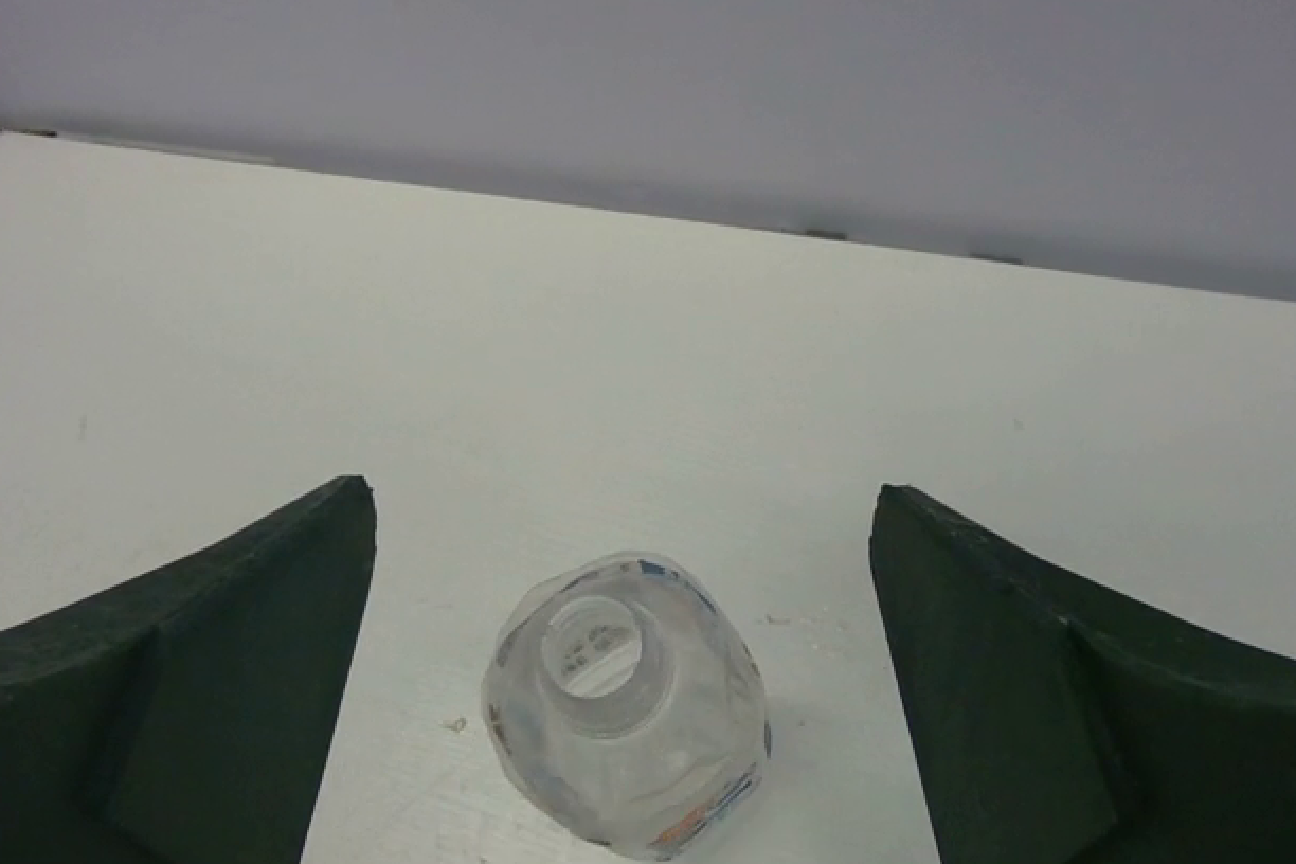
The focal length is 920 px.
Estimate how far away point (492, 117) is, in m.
0.49
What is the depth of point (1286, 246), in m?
0.42
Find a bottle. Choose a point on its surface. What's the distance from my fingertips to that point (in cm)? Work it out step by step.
Where the fingertips would meet: pixel (620, 499), depth ≈ 14.9 cm
Bottle: pixel (623, 685), depth ≈ 20.4 cm
Ahead = object depth - fingertip depth = 20.4 - 14.9 = 5.5 cm
Right of the fingertips ≈ 0.0 cm
Down from the fingertips ≈ 4.8 cm
Total distance = √(ahead² + right² + down²) = √(5.5² + 0.0² + 4.8²) = 7.3 cm
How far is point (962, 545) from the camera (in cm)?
11.2
